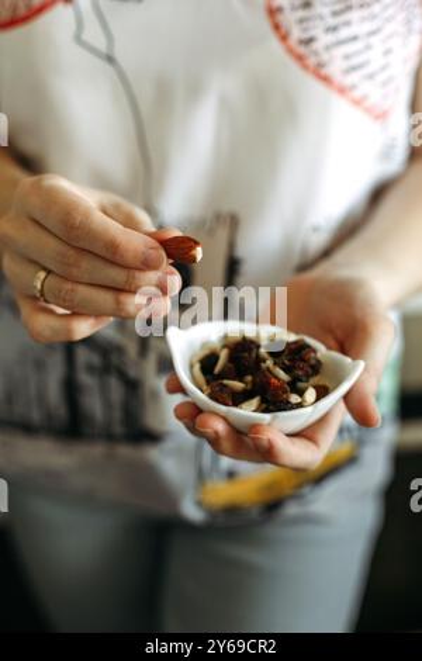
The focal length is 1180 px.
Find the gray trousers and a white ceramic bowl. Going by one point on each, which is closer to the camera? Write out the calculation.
Gray trousers: pixel (207, 560), depth ~ 107.8 cm
White ceramic bowl: pixel (245, 419), depth ~ 74.0 cm
Compare the depths: 74.0 < 107.8
Closer: white ceramic bowl
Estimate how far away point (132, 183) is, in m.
0.911
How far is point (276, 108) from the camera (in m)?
0.888
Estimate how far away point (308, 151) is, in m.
0.900
